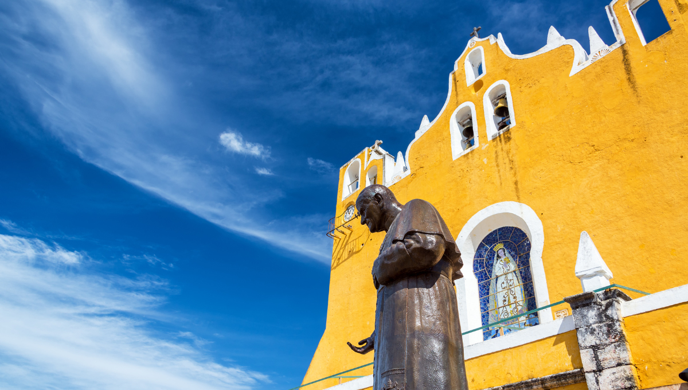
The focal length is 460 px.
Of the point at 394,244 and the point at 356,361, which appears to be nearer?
the point at 394,244

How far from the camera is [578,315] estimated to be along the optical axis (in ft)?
17.9

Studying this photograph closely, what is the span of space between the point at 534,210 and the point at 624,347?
143 inches

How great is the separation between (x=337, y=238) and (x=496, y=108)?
219 inches

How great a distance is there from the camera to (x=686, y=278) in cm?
624

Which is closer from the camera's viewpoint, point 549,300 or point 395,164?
point 549,300

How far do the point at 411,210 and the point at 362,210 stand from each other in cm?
65

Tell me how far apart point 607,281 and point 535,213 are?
2802 mm

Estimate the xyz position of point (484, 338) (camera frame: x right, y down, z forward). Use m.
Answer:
(2.50, 2.56, 8.24)

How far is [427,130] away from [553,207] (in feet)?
14.2

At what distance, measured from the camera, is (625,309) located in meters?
5.34

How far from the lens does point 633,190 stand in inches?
286

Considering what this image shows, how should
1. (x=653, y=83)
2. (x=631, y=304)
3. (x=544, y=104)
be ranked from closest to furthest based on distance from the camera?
(x=631, y=304), (x=653, y=83), (x=544, y=104)

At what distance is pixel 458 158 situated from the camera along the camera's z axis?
10445 mm

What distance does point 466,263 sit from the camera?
30.4 ft

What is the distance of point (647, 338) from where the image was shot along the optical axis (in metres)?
5.13

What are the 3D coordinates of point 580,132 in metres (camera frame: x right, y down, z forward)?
(4.30, -1.14, 8.39)

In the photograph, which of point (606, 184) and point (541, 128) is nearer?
point (606, 184)

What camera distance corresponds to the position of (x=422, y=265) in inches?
113

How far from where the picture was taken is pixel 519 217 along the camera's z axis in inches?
339

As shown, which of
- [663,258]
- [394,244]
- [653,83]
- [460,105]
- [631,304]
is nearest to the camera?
[394,244]

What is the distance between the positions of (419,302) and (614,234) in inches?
226

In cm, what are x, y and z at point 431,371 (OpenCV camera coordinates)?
(49, 98, 256)
